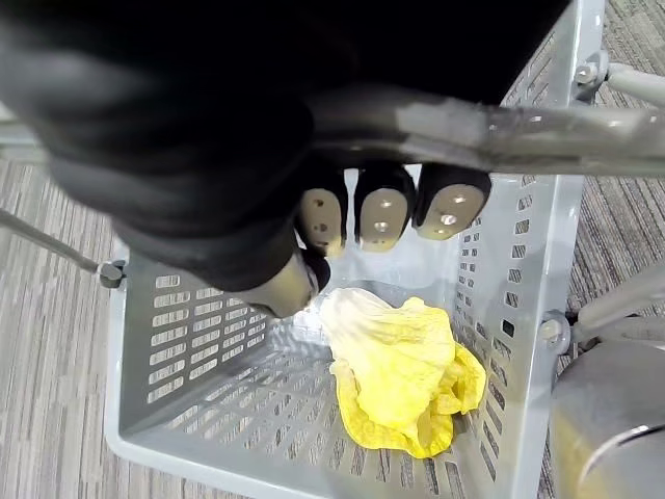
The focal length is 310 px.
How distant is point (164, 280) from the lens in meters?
0.253

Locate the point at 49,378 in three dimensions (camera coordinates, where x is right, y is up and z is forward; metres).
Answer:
(-0.595, -0.254, 0.673)

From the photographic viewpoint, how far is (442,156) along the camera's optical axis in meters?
0.070

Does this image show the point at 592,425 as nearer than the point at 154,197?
No

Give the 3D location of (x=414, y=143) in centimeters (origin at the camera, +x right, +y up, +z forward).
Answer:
(1.9, 2.5, 6.8)

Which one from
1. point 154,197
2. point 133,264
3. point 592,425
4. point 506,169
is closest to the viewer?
point 154,197

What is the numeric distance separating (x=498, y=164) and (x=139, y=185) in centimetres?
7.1

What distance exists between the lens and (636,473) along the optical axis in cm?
8.0

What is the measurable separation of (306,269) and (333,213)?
0.021 m

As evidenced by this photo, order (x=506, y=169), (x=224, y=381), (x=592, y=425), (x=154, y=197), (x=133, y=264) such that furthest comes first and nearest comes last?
(x=224, y=381), (x=133, y=264), (x=592, y=425), (x=506, y=169), (x=154, y=197)

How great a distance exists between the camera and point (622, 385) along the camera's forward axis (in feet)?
0.328

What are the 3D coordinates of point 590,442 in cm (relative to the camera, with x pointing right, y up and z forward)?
(8.4, -5.7, 9.7)

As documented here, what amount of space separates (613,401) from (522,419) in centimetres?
6.3

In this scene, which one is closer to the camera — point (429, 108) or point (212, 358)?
point (429, 108)

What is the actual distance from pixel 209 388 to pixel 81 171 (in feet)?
0.958

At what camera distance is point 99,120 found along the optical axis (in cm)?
4.2

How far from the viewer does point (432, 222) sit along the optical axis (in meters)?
0.093

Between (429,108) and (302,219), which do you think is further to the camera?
(302,219)

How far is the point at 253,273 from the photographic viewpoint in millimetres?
74

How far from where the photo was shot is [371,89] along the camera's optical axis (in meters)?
0.061

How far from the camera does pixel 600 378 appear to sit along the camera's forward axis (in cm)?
10.8

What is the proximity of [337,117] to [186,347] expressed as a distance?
275 millimetres

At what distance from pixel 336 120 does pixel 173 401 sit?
0.289 meters
